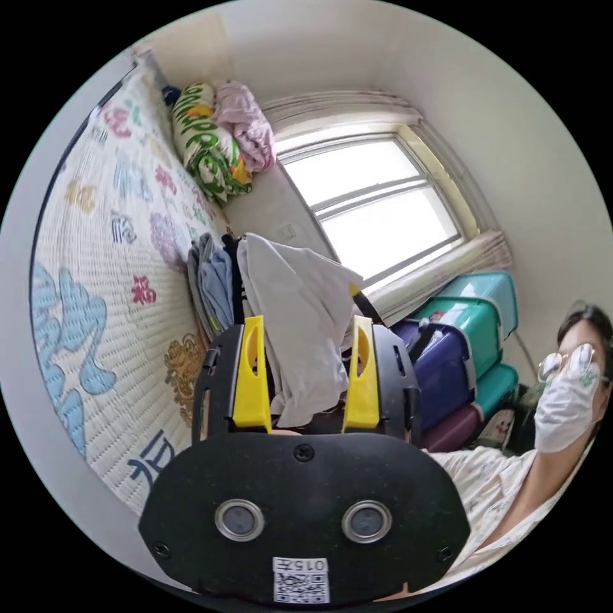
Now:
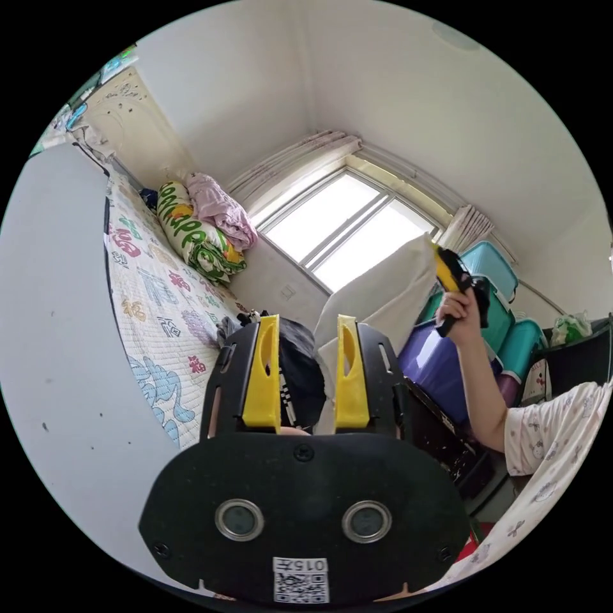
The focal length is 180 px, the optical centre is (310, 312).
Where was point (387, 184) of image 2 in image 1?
[430, 170]
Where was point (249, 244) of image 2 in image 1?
[263, 167]
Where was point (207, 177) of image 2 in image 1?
[242, 87]
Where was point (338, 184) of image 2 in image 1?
[381, 147]
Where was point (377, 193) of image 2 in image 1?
[417, 173]
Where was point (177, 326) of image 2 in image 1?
[136, 229]
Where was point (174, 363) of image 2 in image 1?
[107, 283]
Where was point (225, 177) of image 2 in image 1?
[263, 96]
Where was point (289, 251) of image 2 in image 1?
[303, 192]
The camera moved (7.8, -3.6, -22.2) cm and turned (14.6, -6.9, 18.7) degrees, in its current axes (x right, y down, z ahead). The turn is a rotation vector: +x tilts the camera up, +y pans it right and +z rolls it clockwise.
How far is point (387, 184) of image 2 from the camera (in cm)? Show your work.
Match in image 1: (430, 170)
Lens distortion: too large to triangulate
Depth: about 289.8 cm
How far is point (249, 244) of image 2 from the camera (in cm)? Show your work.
Match in image 1: (263, 167)
Lens distortion: too large to triangulate
Depth: about 225.1 cm
